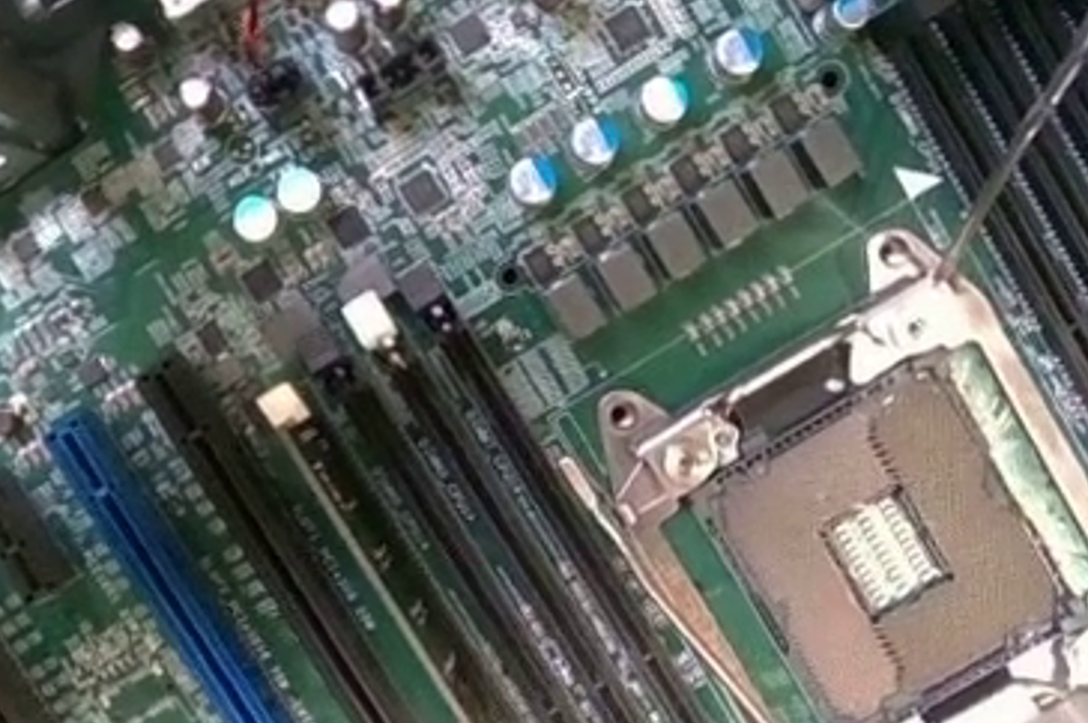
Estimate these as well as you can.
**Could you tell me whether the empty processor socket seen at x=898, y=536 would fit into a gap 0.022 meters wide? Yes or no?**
no

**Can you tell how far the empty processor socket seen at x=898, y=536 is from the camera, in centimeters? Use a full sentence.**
The empty processor socket seen at x=898, y=536 lies at roughly 21.7 centimeters from the camera.

